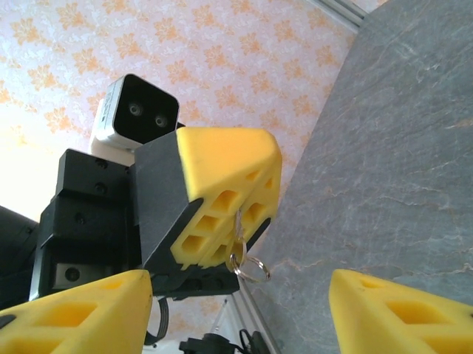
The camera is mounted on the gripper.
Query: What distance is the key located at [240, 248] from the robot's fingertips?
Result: 40 millimeters, roughly.
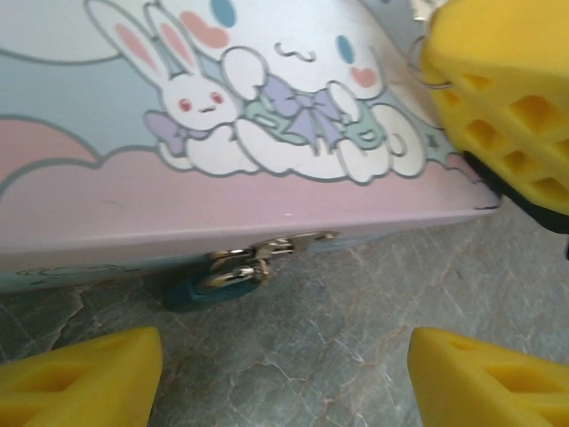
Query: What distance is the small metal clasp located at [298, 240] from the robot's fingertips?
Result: 33 millimeters, roughly.
